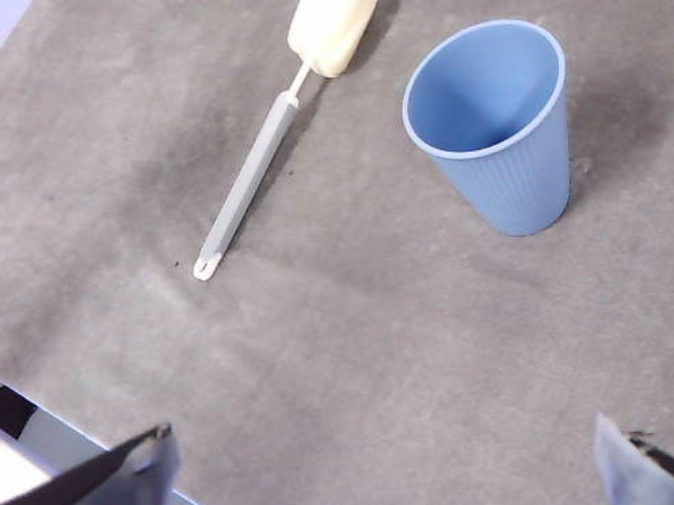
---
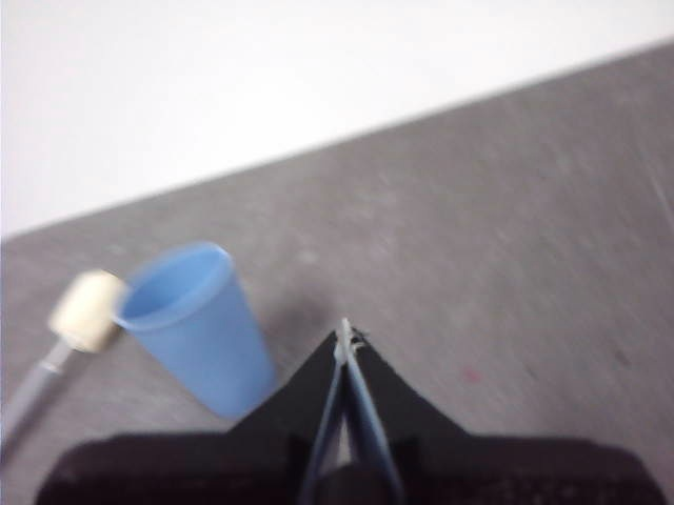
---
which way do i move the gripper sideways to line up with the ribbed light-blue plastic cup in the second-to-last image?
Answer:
right
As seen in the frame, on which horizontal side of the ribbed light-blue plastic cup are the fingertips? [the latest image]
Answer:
right
